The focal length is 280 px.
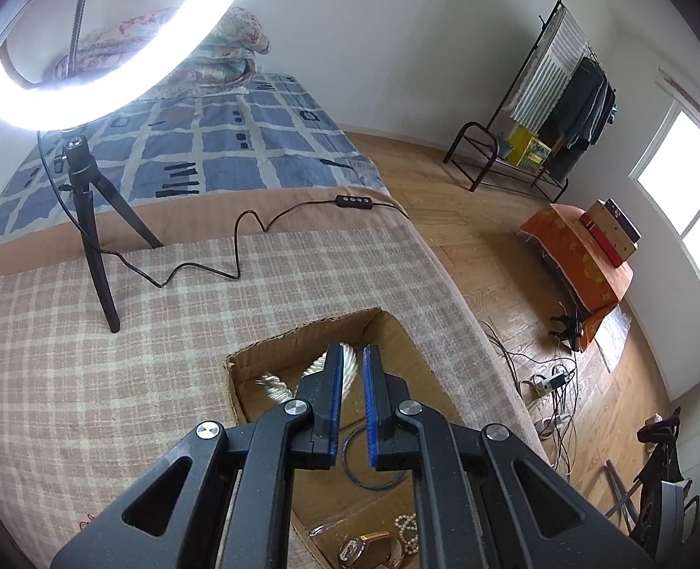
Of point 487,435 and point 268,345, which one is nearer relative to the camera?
point 487,435

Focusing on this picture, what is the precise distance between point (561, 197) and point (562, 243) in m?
1.650

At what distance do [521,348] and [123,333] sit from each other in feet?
3.645

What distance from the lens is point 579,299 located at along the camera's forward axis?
45.17 inches

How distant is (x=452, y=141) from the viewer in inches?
72.95

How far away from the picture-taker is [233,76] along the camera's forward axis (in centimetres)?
68.2

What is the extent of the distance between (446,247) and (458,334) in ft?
2.641

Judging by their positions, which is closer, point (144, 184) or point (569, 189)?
point (144, 184)

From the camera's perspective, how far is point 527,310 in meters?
1.041

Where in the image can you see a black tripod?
(93, 230)

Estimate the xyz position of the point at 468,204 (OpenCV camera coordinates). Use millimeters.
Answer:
(663, -444, 1440)

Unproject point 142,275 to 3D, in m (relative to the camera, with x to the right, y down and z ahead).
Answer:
(-0.254, -0.010, 0.278)

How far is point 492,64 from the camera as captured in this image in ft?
4.303

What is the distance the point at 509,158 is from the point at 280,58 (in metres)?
1.619

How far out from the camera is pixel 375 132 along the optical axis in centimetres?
160.8

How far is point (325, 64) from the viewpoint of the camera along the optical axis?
44.45 inches

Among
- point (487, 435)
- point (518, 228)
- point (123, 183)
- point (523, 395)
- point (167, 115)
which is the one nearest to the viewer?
point (487, 435)

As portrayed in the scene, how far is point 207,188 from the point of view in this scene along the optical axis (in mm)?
426
